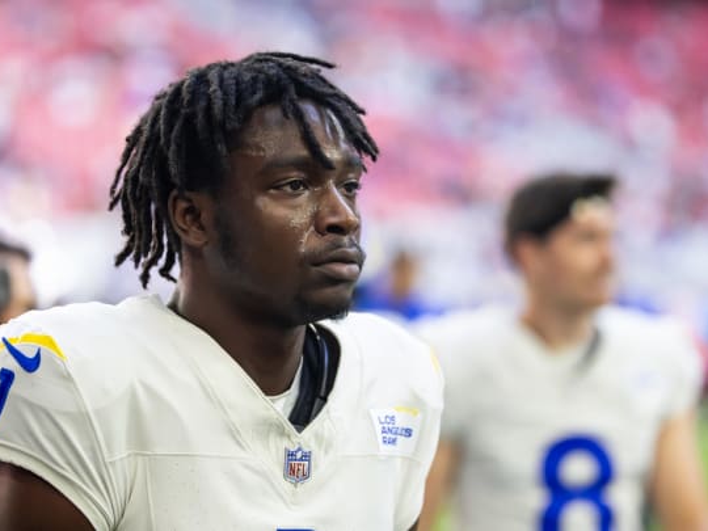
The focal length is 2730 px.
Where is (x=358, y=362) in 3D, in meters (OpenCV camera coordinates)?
(0.01, 0.15, 4.15)

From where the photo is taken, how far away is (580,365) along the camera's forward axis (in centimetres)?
745

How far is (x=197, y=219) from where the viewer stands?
385 cm

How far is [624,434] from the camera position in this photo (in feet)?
23.5

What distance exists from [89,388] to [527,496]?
12.0ft

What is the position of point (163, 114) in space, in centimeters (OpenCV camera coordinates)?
(-27, -21, 389)

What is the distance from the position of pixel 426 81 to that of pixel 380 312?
2022cm

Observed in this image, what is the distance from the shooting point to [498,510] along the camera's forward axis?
7.06 meters

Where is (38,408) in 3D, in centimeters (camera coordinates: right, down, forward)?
(-40, 18, 347)

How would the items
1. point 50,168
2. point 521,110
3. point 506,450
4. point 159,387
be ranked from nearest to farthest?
1. point 159,387
2. point 506,450
3. point 50,168
4. point 521,110

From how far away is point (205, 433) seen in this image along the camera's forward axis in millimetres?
3650

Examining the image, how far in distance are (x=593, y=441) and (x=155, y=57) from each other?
2532 cm

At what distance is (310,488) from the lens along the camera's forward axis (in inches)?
149

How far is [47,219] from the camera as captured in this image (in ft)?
93.9

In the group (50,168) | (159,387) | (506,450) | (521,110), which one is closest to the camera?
(159,387)

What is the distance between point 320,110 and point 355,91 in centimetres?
3120

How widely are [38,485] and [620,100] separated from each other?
3669 cm

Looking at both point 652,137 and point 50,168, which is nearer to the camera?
point 50,168

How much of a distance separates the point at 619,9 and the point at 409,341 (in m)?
37.5

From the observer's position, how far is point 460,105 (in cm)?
3681

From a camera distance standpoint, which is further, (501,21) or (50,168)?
(501,21)

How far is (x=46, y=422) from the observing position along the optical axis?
11.3 ft
